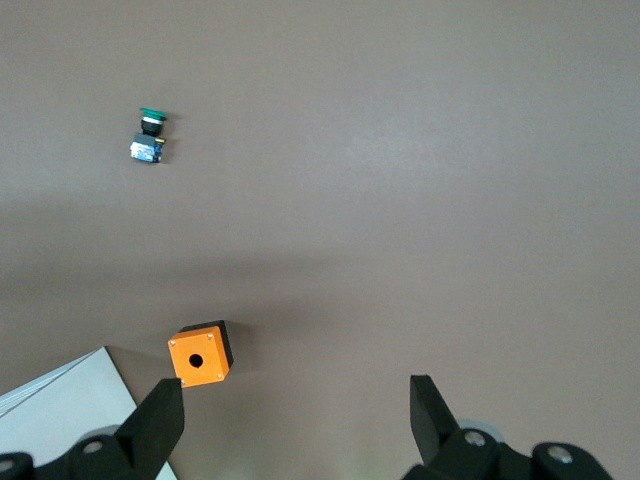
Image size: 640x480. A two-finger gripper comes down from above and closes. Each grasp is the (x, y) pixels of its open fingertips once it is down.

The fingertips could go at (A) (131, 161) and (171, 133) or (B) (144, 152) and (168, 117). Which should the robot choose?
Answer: A

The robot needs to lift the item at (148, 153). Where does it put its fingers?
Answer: [[138, 131], [171, 144]]

